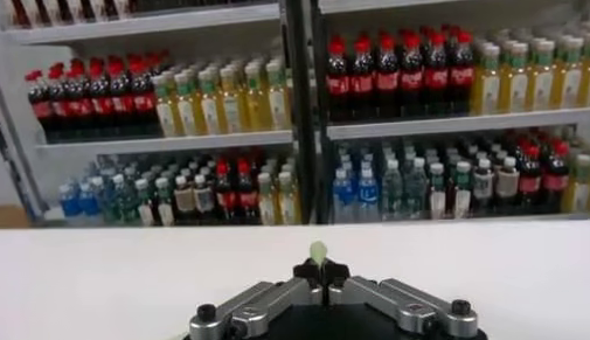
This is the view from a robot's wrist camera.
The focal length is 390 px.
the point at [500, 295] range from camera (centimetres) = 35.1
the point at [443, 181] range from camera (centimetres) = 123.2
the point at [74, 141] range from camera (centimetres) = 133.0
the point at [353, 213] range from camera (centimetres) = 127.1
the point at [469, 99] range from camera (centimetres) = 114.8
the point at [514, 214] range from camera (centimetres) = 118.6
